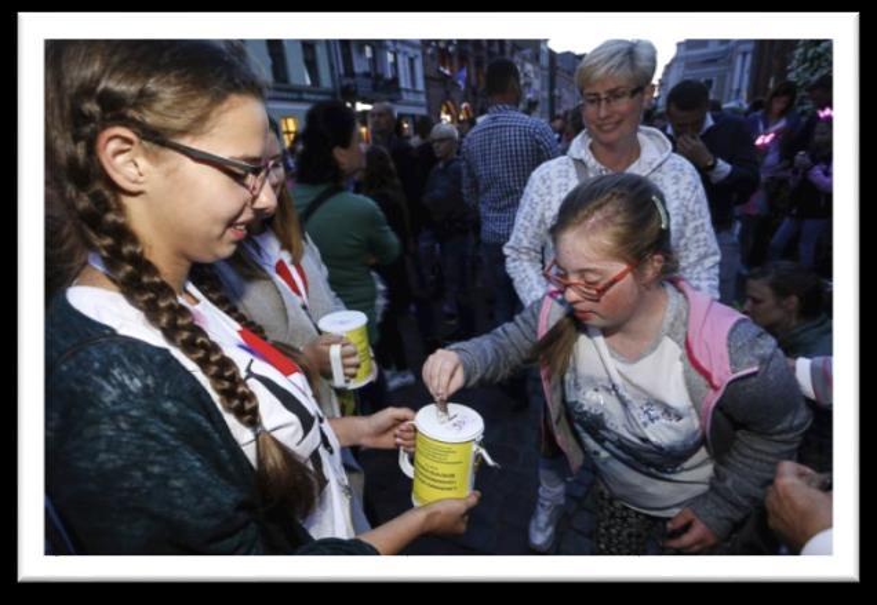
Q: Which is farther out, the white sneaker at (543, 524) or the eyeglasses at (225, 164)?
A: The white sneaker
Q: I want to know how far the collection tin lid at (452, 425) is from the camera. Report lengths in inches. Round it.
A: 31 in
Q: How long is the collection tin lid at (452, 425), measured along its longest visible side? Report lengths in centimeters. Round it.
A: 10 cm
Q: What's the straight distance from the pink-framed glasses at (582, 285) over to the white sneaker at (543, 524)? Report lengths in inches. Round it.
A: 31 in
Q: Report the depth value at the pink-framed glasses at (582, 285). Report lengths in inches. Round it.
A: 32 in
